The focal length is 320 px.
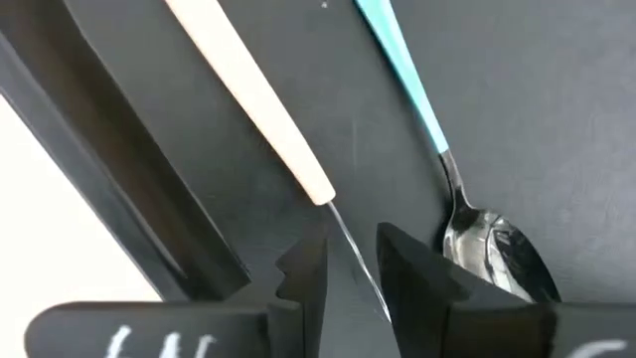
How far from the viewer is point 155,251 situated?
0.101 metres

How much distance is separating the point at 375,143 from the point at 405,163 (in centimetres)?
1.6

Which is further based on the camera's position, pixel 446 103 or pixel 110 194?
pixel 446 103

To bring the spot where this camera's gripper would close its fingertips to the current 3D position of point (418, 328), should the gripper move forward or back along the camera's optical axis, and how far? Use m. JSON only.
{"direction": "back", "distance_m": 0.038}

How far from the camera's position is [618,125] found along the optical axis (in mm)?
155

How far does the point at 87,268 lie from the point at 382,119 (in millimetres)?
120

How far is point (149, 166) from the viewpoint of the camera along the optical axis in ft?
0.349

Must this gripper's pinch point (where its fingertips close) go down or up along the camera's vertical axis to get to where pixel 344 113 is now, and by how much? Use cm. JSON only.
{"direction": "up", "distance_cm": 4.4}

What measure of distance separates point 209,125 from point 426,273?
0.283ft

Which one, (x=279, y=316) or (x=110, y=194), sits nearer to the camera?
(x=279, y=316)

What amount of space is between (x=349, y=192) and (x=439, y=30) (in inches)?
2.96

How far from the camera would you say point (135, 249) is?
0.333 feet

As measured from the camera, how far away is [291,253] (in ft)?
0.266

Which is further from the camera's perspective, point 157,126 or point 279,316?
point 157,126

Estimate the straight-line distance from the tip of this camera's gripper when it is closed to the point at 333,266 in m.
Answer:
0.026

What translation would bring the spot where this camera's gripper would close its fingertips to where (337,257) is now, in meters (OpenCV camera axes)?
(-0.003, 0.012, 0.020)

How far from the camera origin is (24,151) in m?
0.103

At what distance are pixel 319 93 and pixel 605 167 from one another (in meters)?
0.146

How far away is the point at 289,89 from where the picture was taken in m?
0.119

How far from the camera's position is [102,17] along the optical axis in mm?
102

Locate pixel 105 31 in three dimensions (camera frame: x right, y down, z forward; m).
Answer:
(-0.069, -0.048, 0.103)

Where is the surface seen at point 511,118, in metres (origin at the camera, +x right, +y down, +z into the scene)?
(0.085, -0.027, 0.141)

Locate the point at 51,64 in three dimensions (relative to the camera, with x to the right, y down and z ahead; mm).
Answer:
(-77, -33, 92)

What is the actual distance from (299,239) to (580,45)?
154 mm

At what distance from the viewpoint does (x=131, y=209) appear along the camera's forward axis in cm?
9.8

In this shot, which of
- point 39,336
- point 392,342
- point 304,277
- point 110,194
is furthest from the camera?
point 392,342

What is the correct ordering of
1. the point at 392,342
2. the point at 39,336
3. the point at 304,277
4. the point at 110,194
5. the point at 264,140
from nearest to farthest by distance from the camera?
the point at 39,336 → the point at 304,277 → the point at 110,194 → the point at 264,140 → the point at 392,342
